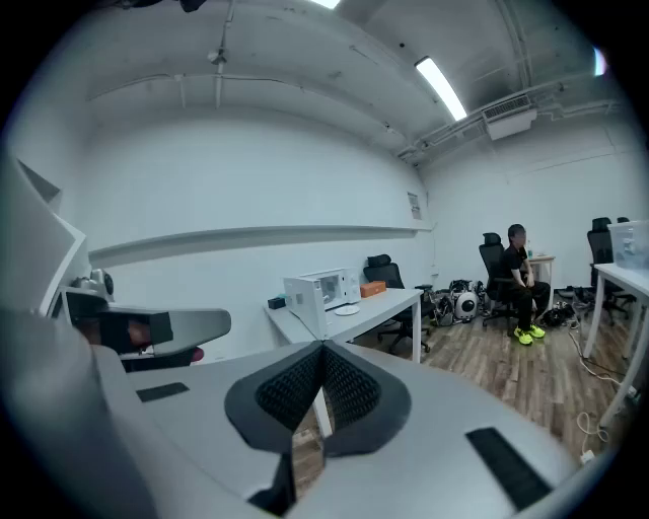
**Question:** Guess how far the point at (264, 178) is from the lens. Round it. Don't use digits.
**Answer:** one hundred thirty-three centimetres

**Question:** Work out how far the plate at (346, 309) is from the camera's viewpoint. Round it. Don't use digits.
**Answer:** ninety centimetres

**Question:** Need depth of the point at (350, 133) from the camera. Round it. Don't use digits.
**Answer:** one hundred ninety-eight centimetres

